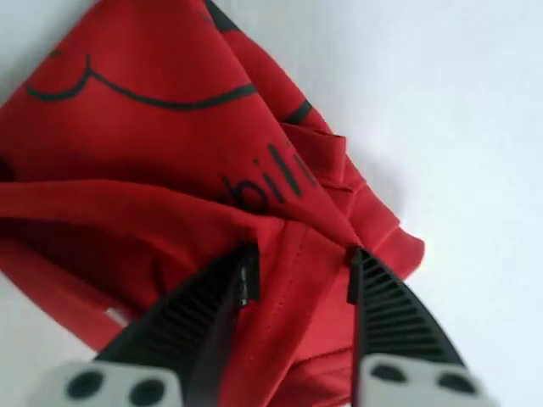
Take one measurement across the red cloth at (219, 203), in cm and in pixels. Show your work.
Real size ~ 12.0 cm
Edge pixels: (91, 345), (309, 105)
Apparent size = sqrt((309 - 91)**2 + (345 - 105)**2) = 324 px
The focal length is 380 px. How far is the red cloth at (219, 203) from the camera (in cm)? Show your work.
Distance from the camera = focal length * real size / apparent size = 380 * 12.0 / 324 = 14.1 cm
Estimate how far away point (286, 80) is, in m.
0.136
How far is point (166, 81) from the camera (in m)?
0.129
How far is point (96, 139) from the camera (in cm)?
13.2
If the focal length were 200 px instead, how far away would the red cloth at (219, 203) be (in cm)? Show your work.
Distance from the camera = focal length * real size / apparent size = 200 * 12.0 / 324 = 7.4 cm
